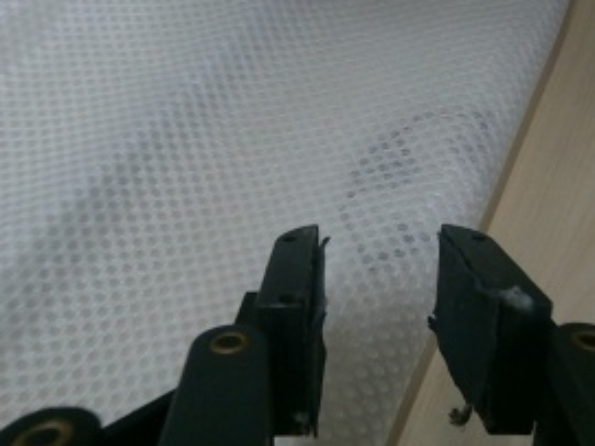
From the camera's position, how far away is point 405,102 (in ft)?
0.569

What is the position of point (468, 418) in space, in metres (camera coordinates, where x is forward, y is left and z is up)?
(0.121, -0.045, -0.052)

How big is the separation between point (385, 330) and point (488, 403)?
5.7 centimetres

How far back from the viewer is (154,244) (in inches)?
6.06

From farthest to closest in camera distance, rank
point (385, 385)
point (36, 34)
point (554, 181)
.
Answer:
point (36, 34)
point (554, 181)
point (385, 385)

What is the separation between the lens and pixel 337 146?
0.549ft

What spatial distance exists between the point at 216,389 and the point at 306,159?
0.372 feet

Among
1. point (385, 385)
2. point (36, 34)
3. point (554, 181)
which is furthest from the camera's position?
point (36, 34)

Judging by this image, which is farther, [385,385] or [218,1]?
[218,1]

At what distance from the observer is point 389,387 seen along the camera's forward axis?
0.127 metres

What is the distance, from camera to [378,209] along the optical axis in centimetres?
15.1

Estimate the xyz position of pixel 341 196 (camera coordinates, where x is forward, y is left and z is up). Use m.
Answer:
(0.157, -0.015, 0.009)

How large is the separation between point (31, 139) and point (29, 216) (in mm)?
33

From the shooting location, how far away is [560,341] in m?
0.066

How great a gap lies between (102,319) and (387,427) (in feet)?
0.284

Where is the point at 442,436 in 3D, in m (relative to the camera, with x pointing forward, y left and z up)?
(0.121, -0.038, -0.056)

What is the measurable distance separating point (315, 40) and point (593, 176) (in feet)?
0.380

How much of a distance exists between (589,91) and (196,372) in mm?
175

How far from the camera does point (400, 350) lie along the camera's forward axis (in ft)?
0.427

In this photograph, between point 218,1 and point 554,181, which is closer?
point 554,181

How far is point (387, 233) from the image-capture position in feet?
0.477

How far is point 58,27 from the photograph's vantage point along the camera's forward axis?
205mm

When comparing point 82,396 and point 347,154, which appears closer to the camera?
point 82,396
